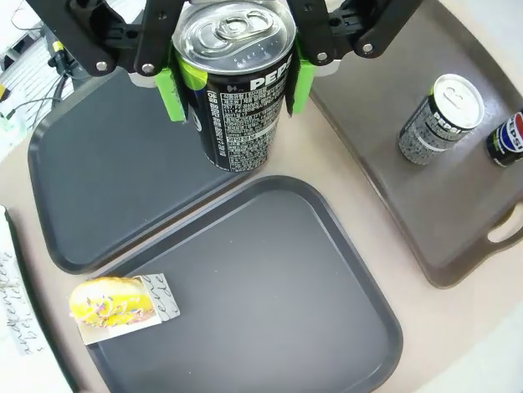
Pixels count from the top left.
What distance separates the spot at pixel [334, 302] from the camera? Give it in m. ~0.302 m
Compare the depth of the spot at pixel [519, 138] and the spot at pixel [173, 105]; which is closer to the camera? the spot at pixel [173, 105]
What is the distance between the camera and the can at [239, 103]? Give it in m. ~0.146 m
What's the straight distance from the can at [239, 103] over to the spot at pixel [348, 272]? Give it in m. ~0.229 m
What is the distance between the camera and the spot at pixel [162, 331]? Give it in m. ~0.315 m
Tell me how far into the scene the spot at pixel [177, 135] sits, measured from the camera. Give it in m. ~0.365 m
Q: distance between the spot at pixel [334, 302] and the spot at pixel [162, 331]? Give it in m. ~0.196 m
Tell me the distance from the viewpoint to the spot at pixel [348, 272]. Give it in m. ~0.307 m
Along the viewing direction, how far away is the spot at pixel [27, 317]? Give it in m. ~0.305 m
